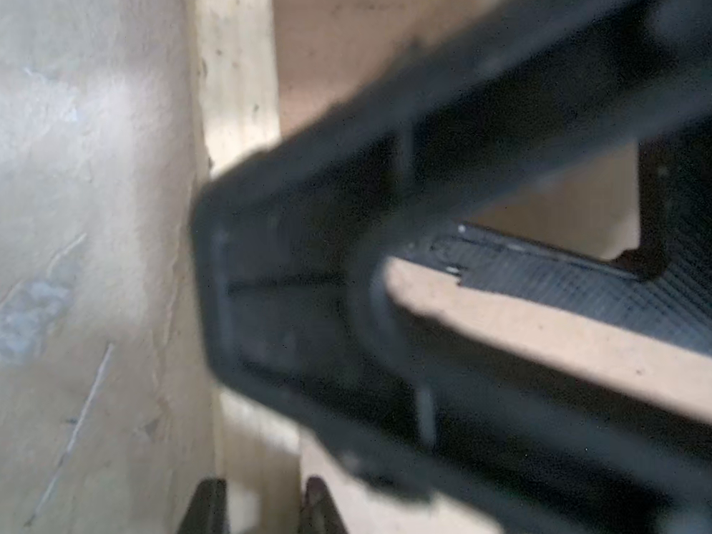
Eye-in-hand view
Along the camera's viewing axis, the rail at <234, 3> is 84 millimetres out.
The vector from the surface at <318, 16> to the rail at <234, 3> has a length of 24 millimetres.
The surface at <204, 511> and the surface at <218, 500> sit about 4 millimetres from each other.
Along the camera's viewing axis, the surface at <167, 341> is 102 millimetres out.
